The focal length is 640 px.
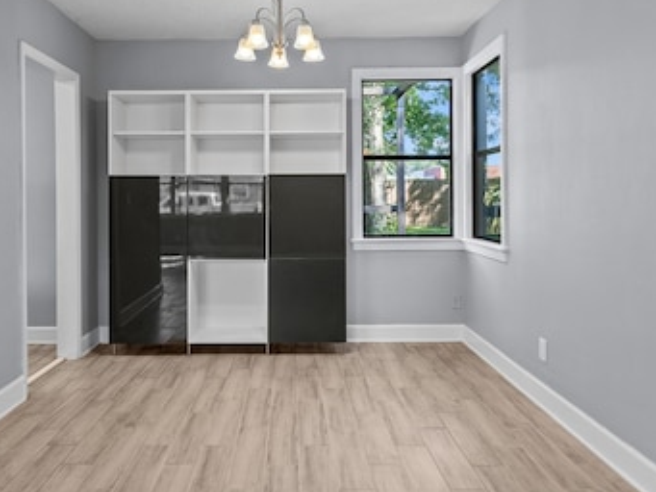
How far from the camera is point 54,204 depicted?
5359mm

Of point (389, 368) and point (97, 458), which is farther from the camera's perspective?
point (389, 368)

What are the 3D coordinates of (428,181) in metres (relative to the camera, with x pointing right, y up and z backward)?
(0.83, 0.55, -5.43)

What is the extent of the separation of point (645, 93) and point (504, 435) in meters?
1.76

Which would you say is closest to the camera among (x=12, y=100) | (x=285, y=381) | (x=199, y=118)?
(x=12, y=100)

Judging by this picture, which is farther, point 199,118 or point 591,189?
point 199,118

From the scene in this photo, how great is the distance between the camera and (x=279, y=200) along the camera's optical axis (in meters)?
4.95

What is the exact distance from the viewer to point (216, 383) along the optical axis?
165 inches

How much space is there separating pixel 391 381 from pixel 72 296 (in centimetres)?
246

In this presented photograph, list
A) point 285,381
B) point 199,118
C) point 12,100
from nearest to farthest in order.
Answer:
1. point 12,100
2. point 285,381
3. point 199,118

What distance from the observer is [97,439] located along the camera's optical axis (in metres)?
3.22

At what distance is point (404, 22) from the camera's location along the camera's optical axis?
478 cm

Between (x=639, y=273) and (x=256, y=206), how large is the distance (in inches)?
114

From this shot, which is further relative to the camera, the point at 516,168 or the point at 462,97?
the point at 462,97

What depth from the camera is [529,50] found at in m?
3.84

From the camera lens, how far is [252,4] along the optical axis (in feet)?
13.9

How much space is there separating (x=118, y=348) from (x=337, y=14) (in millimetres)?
3098

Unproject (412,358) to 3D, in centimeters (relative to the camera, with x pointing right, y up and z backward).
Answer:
(61, -82, -489)

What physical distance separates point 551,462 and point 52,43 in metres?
3.89

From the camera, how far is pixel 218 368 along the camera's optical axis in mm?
4587

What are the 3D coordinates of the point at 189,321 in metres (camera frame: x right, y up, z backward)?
(-1.09, -0.59, -5.01)

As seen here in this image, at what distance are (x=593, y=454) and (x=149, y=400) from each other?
7.86ft

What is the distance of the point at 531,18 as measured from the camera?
378 cm
